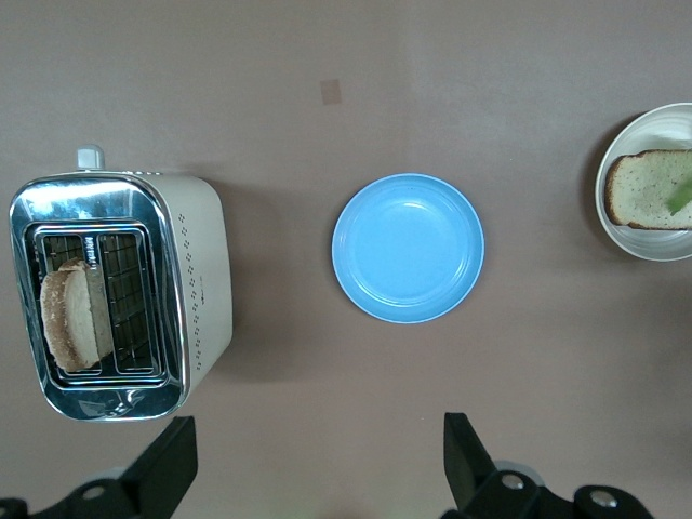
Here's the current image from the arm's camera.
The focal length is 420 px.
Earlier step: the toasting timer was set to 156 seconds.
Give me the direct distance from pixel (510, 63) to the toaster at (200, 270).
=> 18.0 inches.
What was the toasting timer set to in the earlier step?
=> The toasting timer was set to 156 seconds.
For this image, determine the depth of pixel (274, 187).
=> 22.0 inches.
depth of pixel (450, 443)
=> 5.5 inches.
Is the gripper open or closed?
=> The gripper is open, with its two dark fingers wide apart.
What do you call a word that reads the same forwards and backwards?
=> A word that reads the same in both directions is called a palindrome.
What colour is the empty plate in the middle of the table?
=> Bright blue
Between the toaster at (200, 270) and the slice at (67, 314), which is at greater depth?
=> The toaster.
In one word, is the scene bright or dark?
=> Bright
